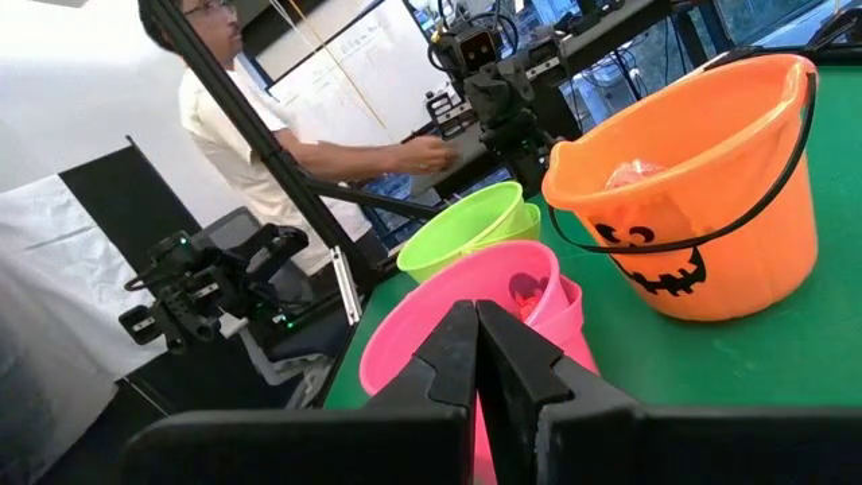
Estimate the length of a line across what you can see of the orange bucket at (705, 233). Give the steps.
Real size ≈ 17.8 cm
Edge pixels: (659, 91), (769, 304)
Size in pixels = sqrt((769 - 659)^2 + (304 - 91)^2) = 240 px
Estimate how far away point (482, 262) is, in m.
0.340
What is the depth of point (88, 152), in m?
2.128
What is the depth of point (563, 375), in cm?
6.8
